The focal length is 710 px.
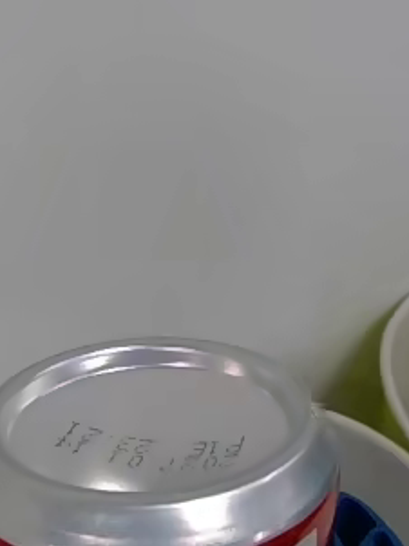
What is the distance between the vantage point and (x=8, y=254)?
291 millimetres

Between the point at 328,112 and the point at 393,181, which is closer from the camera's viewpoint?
the point at 328,112

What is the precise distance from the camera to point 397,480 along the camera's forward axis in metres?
0.387

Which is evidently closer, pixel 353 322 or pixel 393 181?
pixel 393 181

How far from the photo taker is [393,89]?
38.3 cm

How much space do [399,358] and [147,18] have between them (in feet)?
0.912

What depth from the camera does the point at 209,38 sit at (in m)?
0.311

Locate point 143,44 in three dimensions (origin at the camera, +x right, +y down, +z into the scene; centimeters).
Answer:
(-2.5, -9.5, 29.4)

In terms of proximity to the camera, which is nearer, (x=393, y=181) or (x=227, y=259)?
(x=227, y=259)

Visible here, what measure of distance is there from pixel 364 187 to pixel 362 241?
1.44 inches

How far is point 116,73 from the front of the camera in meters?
0.290

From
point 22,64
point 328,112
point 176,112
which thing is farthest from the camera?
point 328,112

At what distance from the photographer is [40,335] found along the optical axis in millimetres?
320

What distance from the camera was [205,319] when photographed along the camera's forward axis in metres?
0.378

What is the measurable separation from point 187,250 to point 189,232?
0.010m

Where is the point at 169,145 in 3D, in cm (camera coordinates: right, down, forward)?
(-1.6, -5.7, 31.6)

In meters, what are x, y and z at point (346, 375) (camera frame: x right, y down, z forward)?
(0.095, 0.069, 0.484)

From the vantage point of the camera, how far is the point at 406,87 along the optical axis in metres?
0.387

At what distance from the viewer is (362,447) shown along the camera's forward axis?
39.8cm

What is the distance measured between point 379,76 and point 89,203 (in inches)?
6.78

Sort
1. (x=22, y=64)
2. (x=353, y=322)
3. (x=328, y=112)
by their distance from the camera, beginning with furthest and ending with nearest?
(x=353, y=322), (x=328, y=112), (x=22, y=64)

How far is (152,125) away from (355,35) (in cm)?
12.1

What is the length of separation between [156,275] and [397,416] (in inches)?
6.50
